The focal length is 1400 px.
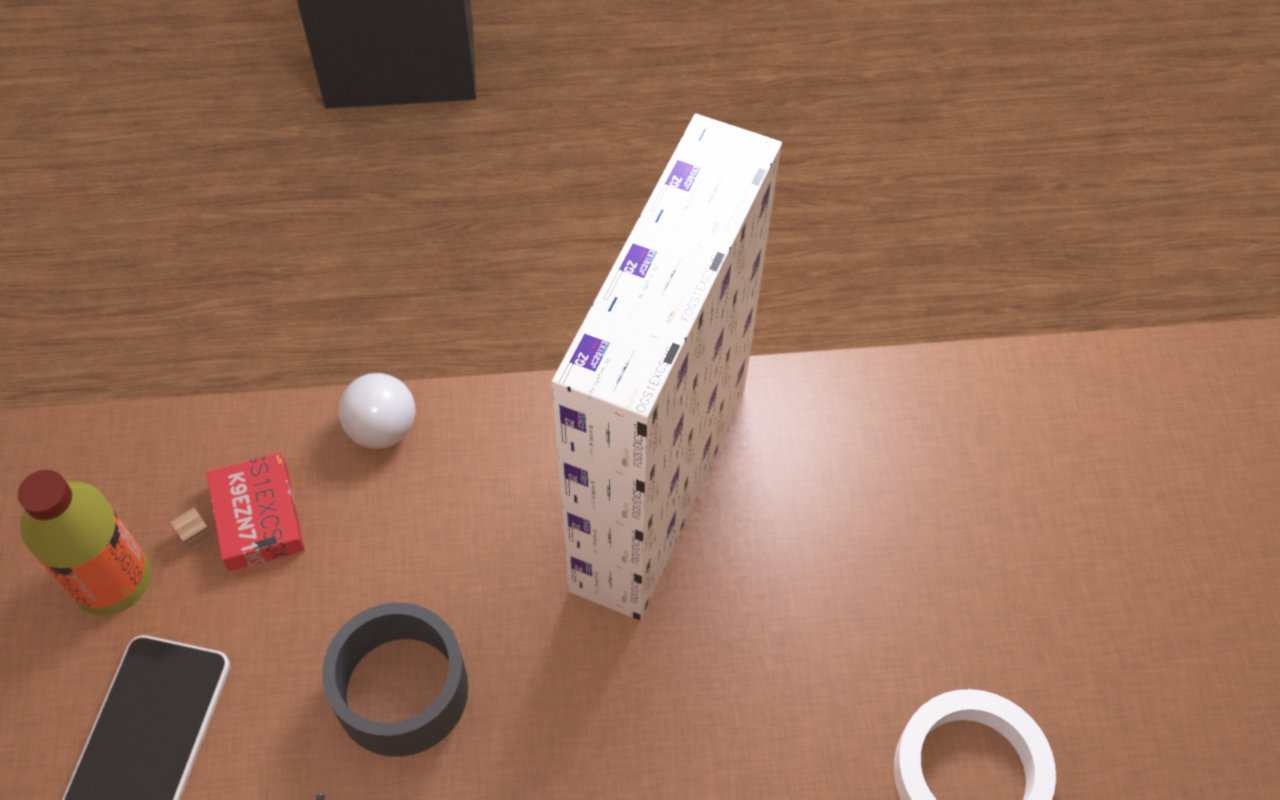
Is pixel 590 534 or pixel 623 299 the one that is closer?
pixel 623 299

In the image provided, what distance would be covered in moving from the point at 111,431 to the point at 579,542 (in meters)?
0.401

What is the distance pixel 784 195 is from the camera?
2.321 m

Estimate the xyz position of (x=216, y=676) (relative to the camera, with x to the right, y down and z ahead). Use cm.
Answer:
(-29.3, 19.2, 97.0)

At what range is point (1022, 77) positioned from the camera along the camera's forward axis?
8.076 ft

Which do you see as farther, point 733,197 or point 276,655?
point 276,655

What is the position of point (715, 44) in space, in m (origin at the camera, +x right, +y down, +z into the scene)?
(0.134, -0.633, 2.493)

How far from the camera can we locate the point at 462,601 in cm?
101.0

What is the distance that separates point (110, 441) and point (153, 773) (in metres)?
0.270

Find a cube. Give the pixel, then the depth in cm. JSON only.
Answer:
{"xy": [192, 529], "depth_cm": 101.5}

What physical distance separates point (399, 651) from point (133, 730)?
18.4 cm

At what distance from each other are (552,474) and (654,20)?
1.638 metres

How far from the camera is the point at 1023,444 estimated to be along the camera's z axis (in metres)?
1.081

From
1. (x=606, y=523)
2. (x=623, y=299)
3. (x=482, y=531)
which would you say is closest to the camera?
(x=623, y=299)

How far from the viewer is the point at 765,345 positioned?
85.42 inches

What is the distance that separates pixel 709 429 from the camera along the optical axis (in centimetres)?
99.2

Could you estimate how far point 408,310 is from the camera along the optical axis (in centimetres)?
219.5

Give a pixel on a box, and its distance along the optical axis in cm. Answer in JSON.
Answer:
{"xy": [254, 511], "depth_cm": 102.0}

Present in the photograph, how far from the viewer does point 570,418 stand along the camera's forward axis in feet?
2.588
